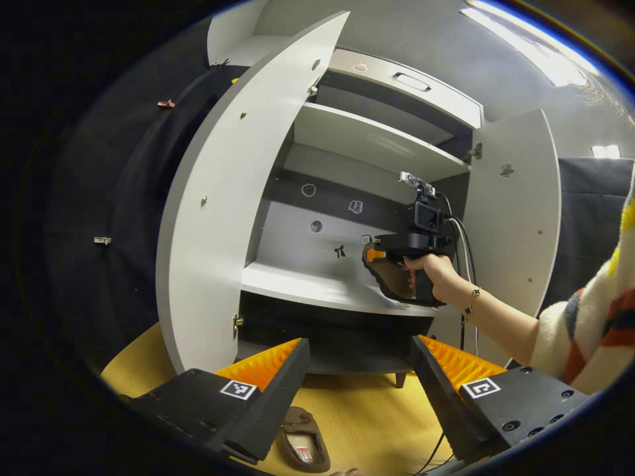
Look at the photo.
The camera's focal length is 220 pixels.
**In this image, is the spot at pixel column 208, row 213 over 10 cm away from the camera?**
Yes

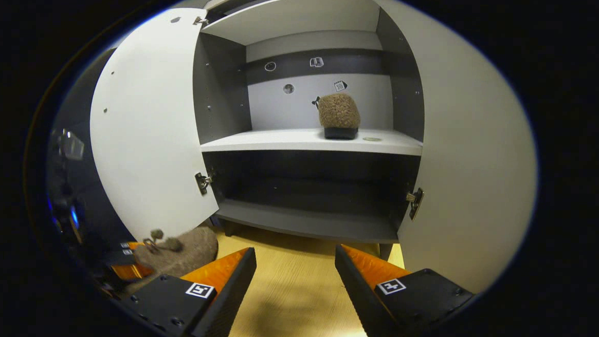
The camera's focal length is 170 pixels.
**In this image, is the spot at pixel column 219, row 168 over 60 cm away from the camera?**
No

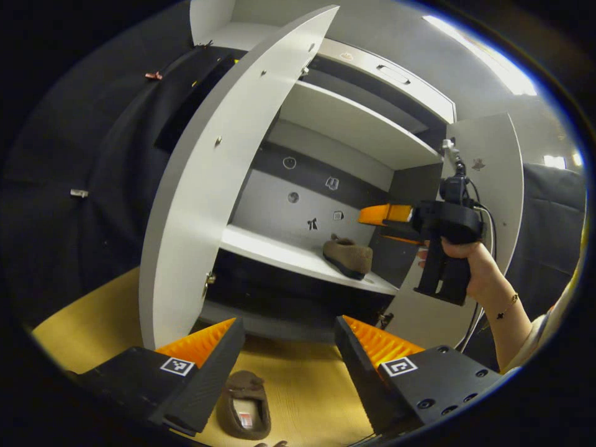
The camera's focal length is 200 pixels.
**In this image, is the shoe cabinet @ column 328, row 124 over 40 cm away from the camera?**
Yes

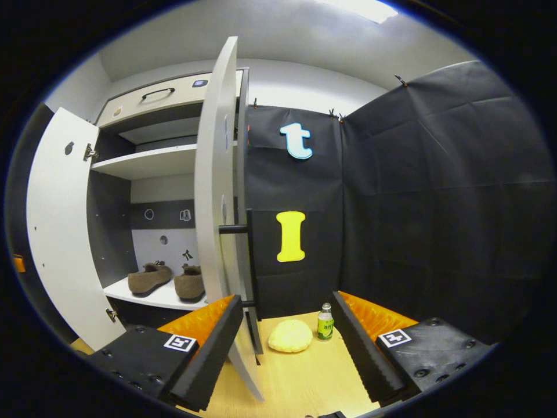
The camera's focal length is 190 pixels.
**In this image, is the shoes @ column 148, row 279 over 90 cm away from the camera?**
No

